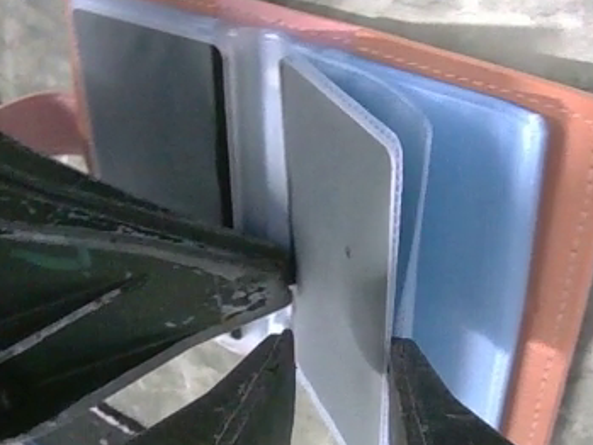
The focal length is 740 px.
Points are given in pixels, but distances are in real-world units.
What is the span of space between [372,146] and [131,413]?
0.700 feet

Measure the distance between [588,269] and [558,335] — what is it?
1.7cm

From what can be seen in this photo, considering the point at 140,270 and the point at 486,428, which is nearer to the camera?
the point at 486,428

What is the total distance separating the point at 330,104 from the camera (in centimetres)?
14.8

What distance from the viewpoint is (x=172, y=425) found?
97 mm

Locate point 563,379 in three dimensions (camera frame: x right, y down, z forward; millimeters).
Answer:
(57, 33, 151)

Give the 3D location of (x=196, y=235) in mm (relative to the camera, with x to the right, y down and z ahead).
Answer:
(-23, 3, 176)

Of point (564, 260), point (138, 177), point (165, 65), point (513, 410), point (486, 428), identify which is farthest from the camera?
point (138, 177)

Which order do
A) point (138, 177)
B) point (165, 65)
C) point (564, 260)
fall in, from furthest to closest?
1. point (138, 177)
2. point (165, 65)
3. point (564, 260)

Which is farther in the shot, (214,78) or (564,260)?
(214,78)

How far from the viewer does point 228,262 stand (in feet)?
0.580

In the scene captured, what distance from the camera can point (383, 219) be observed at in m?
0.136

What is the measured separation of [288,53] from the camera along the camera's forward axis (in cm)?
16.5

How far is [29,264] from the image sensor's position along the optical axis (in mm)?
172

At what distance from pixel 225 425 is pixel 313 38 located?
95mm

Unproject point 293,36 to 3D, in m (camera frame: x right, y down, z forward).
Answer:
(0.000, -0.041, 0.165)

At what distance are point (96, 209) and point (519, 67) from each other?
9.8cm

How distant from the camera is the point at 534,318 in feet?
0.481

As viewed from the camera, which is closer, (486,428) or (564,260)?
(486,428)

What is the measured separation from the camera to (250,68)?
171 mm

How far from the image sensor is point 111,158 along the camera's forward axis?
0.216 meters

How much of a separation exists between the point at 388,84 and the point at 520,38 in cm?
2.8
